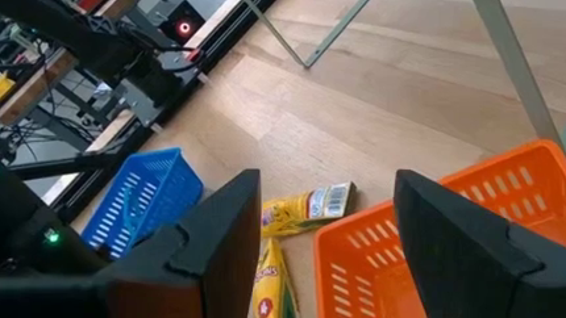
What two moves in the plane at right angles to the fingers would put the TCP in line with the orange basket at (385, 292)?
5.1 cm right and 15.7 cm down
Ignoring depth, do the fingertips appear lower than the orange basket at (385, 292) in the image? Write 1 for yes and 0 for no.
0
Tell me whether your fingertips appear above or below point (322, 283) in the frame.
above
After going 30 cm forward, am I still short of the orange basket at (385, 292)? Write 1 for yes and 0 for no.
0
